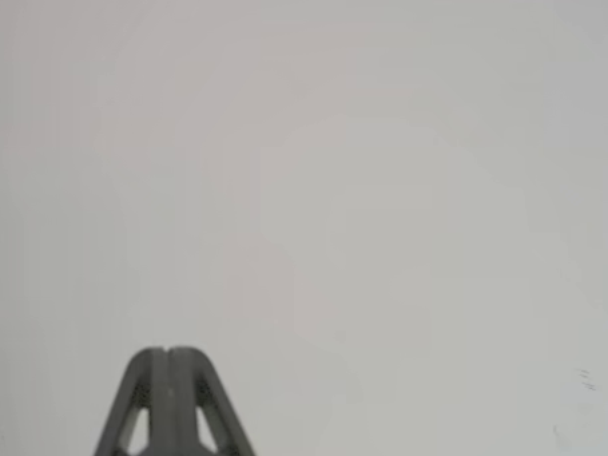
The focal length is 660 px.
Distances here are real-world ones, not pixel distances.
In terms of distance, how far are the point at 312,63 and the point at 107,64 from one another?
167 mm

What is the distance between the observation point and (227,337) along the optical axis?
0.678 meters

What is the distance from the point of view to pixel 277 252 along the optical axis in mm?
635

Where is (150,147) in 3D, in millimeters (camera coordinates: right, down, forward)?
(-135, -72, 573)

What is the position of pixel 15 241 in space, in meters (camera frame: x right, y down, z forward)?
(-0.276, 0.011, 0.600)

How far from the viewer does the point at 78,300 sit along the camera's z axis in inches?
25.27

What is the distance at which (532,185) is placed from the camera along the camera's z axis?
0.614m

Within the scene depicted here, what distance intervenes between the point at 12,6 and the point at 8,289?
277 millimetres

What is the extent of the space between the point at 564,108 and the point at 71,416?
0.577 m

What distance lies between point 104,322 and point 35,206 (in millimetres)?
146

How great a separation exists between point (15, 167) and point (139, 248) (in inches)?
5.39

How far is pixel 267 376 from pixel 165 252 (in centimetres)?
18.6

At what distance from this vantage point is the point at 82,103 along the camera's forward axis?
0.545 metres

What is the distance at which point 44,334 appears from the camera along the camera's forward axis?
0.658 meters

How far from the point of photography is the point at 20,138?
55.2 cm

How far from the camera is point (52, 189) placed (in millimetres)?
580

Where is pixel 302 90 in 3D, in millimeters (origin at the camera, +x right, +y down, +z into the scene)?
(-3, -115, 564)

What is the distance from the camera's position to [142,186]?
1.935ft
